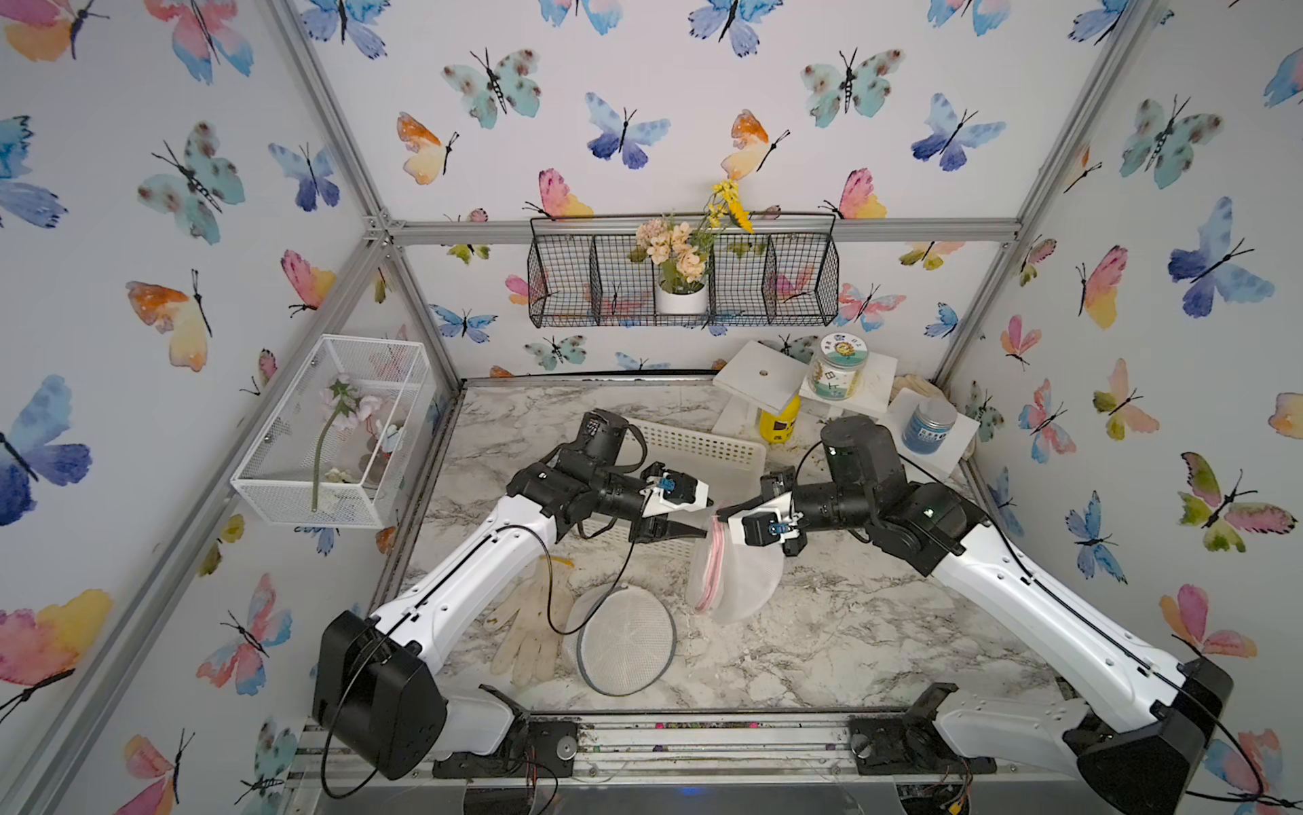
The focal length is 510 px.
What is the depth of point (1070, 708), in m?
0.508
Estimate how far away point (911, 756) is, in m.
0.722
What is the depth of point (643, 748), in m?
0.766
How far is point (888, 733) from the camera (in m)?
0.761
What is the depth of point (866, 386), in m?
0.912
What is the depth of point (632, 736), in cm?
76.9
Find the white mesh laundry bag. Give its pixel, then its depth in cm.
(627, 640), 80.8 cm
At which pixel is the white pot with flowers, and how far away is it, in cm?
(676, 252), 82.5 cm
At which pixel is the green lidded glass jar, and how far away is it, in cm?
(835, 374), 84.5 cm
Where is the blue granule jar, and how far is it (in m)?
(928, 426), 0.853 m
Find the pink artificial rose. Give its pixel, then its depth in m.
(344, 407), 0.760 m
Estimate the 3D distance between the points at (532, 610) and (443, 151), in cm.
79.8
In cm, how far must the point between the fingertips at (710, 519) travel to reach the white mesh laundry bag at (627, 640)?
26.3
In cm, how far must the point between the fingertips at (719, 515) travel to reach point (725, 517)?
1.7
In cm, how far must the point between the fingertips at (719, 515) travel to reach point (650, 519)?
9.1
